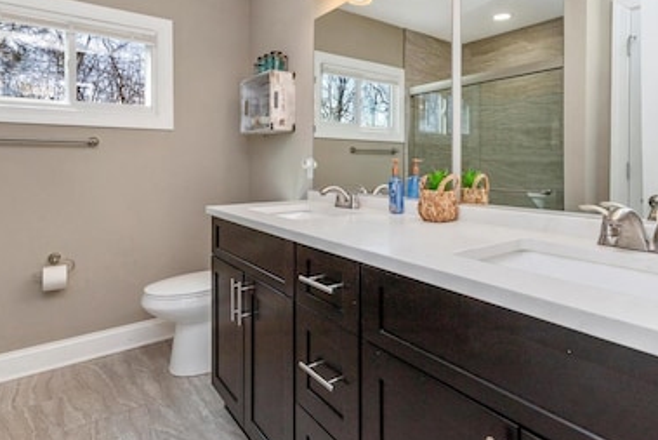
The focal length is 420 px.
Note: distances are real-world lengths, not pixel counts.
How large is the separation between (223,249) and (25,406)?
1196mm

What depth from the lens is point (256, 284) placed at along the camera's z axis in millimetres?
1538

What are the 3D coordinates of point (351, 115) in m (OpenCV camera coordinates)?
(0.12, -0.53, 2.05)

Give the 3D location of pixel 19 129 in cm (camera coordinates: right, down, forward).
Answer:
(-161, -49, 222)

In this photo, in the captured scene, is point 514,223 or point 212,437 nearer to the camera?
point 514,223

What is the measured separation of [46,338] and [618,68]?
285 cm

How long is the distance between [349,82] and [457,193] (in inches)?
33.7

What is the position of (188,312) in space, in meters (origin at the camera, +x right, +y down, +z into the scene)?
(-0.69, 0.44, 2.22)

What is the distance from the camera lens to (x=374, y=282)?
98cm

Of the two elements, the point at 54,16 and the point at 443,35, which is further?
the point at 54,16

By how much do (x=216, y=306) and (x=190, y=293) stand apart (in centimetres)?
34

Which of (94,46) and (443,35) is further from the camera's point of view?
(94,46)

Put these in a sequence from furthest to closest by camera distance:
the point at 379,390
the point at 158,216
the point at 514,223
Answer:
1. the point at 158,216
2. the point at 514,223
3. the point at 379,390

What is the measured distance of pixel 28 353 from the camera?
2.37m

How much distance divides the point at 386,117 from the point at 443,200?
22.5 inches

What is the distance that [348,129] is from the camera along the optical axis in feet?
6.82

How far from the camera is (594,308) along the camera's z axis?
23.1 inches

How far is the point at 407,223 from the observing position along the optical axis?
4.85ft

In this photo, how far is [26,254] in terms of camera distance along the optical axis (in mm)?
2324

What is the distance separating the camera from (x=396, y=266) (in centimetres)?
91

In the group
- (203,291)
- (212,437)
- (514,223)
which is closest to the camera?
(514,223)

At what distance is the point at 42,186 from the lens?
2.31 m

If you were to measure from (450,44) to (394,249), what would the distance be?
98cm
